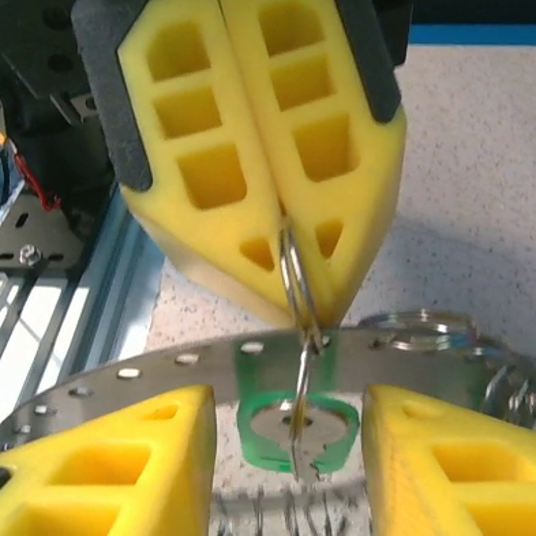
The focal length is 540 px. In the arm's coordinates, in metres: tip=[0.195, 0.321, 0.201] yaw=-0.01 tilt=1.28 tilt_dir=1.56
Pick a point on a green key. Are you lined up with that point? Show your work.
Green key: pixel (255, 428)
Where the gripper would land if lowered straight down: (289, 414)
Gap right in the image ≈ -0.007 m
Gap up in the image ≈ 0.002 m
Image right, in the arm's axes = (cos(yaw), sin(yaw)) = (cos(-0.01), sin(-0.01)) = (1.000, -0.010)
Image up, in the arm's axes = (-sin(yaw), cos(yaw)) = (0.010, 1.000)
Move = gap right × image right + gap up × image up = -0.007 × (1.000, -0.010) + 0.002 × (0.010, 1.000) = (-0.007, 0.002) m
New position = tip + move = (0.195, 0.321) + (-0.007, 0.002) = (0.188, 0.323) m
Length of the move = √((-0.007)² + 0.002²) = 0.007 m
Lined up (within 0.02 m)? 0.007 < 0.02, so yes
